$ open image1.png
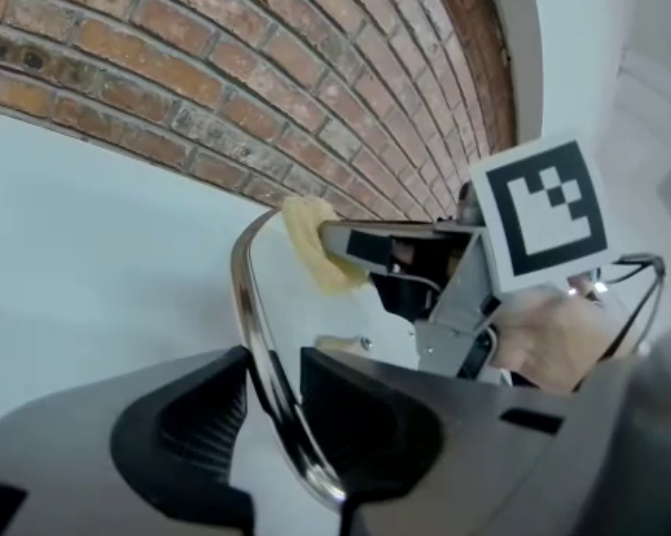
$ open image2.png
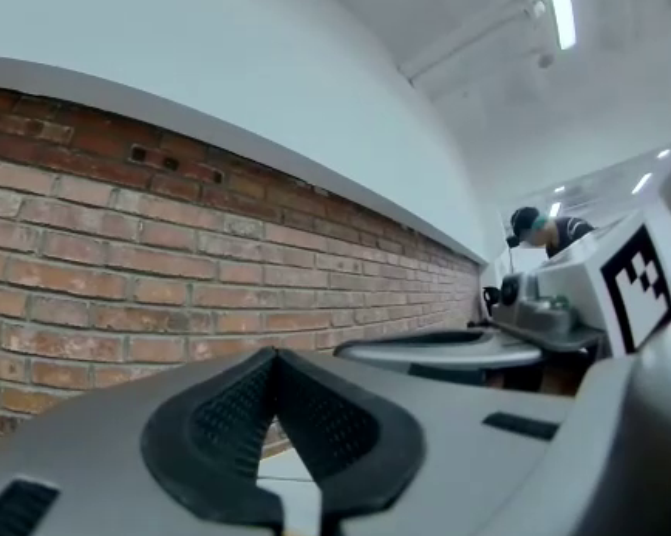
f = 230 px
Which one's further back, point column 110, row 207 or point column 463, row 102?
Point column 463, row 102, by depth.
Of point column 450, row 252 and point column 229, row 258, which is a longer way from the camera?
Point column 450, row 252 lies farther out.
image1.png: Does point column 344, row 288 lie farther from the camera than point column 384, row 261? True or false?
true
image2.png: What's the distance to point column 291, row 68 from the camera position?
564mm or so.
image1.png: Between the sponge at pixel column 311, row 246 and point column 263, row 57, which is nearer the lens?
That's the sponge at pixel column 311, row 246.
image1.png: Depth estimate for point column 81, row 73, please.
123mm.
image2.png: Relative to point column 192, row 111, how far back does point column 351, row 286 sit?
That's about 510mm.
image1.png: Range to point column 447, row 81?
About 468mm from the camera.
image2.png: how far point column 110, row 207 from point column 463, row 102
3144mm
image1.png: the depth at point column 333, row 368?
The depth is 87mm.
